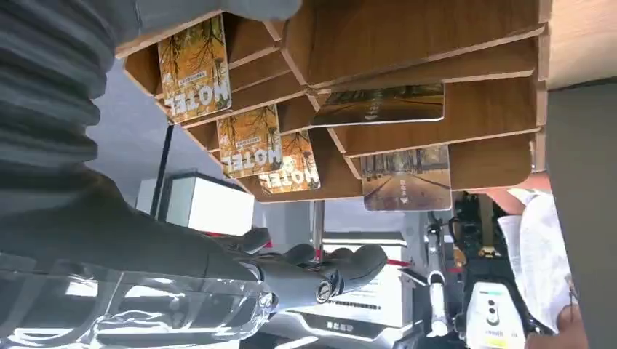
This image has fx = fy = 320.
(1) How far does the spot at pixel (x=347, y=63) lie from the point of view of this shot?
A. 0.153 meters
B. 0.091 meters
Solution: A
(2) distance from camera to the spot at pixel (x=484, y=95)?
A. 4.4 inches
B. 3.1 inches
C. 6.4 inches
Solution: C
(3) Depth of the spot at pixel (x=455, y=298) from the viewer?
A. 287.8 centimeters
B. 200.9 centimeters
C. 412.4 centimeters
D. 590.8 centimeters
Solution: B
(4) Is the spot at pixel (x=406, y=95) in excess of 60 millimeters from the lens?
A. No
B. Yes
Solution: B
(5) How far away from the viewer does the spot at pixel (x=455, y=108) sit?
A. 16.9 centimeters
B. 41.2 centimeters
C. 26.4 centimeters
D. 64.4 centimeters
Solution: A
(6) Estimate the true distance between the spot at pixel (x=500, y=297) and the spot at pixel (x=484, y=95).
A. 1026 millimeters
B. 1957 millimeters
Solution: B
